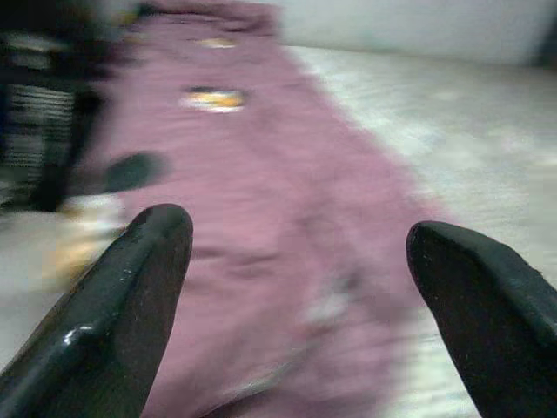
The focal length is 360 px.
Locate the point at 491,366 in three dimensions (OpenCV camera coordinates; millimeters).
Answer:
(41, 31, 68)

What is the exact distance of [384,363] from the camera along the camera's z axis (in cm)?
24.2

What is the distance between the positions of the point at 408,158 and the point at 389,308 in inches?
18.21

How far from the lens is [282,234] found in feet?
1.206

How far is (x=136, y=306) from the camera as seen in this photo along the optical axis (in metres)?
0.063

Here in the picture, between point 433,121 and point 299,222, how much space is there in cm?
63.6

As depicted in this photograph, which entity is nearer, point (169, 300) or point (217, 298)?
point (169, 300)

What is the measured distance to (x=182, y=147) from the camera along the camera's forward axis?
0.498 m

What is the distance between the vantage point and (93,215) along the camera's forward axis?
1.240 feet

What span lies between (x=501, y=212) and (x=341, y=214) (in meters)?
0.371

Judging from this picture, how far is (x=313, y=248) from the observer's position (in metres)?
0.294

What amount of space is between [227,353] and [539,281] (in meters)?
0.189

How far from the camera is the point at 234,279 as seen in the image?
297 millimetres

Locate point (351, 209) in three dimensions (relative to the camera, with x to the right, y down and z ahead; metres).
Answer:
(0.064, 0.002, 0.319)

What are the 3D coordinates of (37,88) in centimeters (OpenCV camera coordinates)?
(-60.0, -29.5, 87.1)

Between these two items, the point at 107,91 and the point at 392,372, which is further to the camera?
the point at 107,91

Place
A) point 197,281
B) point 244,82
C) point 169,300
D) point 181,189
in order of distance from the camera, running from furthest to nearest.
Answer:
point 244,82
point 181,189
point 197,281
point 169,300

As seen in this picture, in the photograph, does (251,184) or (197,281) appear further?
(251,184)

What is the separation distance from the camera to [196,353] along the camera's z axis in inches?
8.55

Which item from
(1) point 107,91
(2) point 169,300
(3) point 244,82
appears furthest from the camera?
(1) point 107,91

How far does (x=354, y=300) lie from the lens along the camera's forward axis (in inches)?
10.41

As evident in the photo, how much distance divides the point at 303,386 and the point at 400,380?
0.221 feet

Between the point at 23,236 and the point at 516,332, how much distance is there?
108.5 cm
